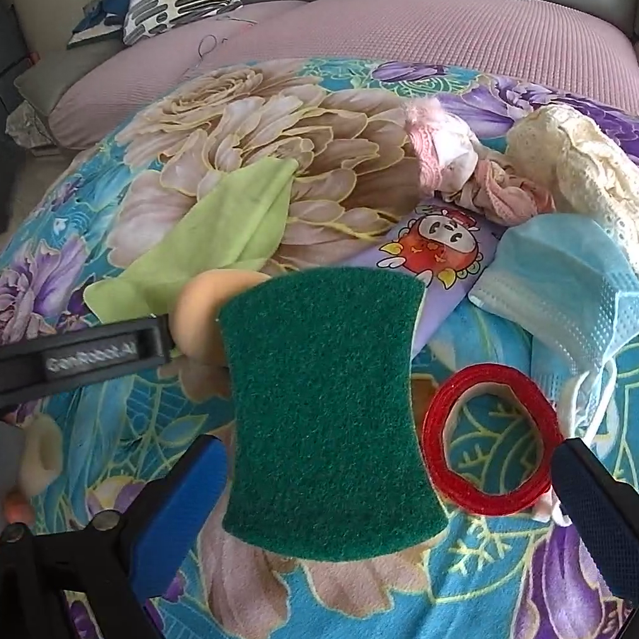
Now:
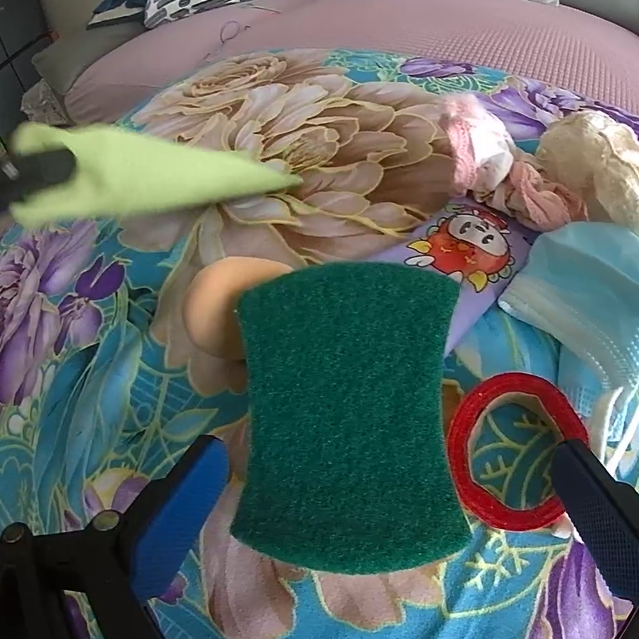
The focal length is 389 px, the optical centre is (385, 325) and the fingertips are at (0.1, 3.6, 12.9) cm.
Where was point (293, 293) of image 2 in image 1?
[269, 300]
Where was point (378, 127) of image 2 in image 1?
[351, 134]
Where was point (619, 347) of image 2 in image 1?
[584, 333]
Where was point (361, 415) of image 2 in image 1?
[336, 410]
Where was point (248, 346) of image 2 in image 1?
[230, 352]
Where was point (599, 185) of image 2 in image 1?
[561, 177]
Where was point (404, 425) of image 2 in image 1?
[376, 417]
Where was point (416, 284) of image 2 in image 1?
[382, 285]
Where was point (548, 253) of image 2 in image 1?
[515, 247]
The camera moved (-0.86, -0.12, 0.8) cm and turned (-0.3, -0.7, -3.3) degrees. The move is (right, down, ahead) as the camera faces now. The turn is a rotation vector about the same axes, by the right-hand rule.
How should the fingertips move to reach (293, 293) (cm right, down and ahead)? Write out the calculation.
Same point in image 1: (269, 300)
Lens distortion: too large to triangulate
Depth by eye ~ 12.5 cm
Right of the camera = (x - centre x) * depth / focal length = (293 - 385) * 12.5 / 389 = -3.0 cm
Down from the camera = (y - centre y) * depth / focal length = (293 - 325) * 12.5 / 389 = -1.0 cm
Offset = (right, down, depth) - fingertips = (-3.0, -1.0, 12.5) - (0.1, 3.6, 12.9) = (-3.1, -4.6, -0.4) cm
Between the fingers? no
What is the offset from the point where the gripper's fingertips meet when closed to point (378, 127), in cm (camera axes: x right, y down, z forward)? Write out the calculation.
Same point in image 1: (351, 134)
Lens distortion: too large to triangulate
Depth by eye ~ 25.6 cm
Right of the camera ~ -0.6 cm
Down from the camera ~ -14.4 cm
Offset = (right, down, depth) - fingertips = (-0.6, -14.4, 25.6) - (0.1, 3.6, 12.9) = (-0.7, -18.0, 12.7) cm
Between the fingers? no
